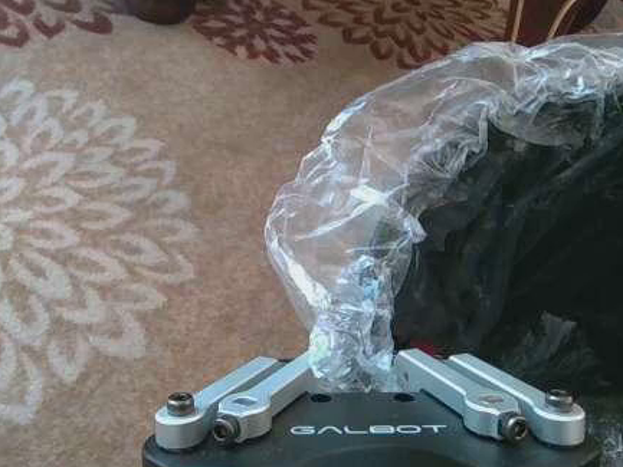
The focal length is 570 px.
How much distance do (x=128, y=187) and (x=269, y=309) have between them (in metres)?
0.216

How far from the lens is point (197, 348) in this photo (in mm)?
542

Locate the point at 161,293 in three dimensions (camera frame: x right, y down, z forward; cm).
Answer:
(-14.9, 6.0, 56.9)

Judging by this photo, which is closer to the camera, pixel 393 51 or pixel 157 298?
pixel 157 298

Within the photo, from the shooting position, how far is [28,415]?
1.515 ft

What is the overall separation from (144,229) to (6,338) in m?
0.174

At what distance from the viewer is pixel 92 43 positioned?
794 millimetres

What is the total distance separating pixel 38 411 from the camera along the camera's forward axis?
0.465 metres

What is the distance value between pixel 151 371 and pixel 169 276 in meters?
0.106

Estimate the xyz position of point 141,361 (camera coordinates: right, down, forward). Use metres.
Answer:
(-0.153, 0.116, 0.518)

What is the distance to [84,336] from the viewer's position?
1.698 feet

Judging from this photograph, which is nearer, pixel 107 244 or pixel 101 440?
pixel 101 440

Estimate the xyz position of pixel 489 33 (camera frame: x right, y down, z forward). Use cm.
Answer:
(38.9, -43.6, 121.2)

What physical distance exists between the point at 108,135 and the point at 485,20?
3.042 ft

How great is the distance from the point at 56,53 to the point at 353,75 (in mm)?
451

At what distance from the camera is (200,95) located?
0.788m

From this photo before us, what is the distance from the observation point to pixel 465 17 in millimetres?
1228

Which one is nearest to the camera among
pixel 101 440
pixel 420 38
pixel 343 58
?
pixel 101 440

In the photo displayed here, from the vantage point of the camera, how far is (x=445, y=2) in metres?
1.256

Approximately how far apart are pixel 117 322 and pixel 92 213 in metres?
0.137

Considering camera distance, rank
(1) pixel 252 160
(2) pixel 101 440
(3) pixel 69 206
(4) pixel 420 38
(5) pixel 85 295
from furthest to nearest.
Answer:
(4) pixel 420 38 > (1) pixel 252 160 > (3) pixel 69 206 > (5) pixel 85 295 > (2) pixel 101 440

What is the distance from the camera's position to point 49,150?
2.123ft

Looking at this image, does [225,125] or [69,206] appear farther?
[225,125]
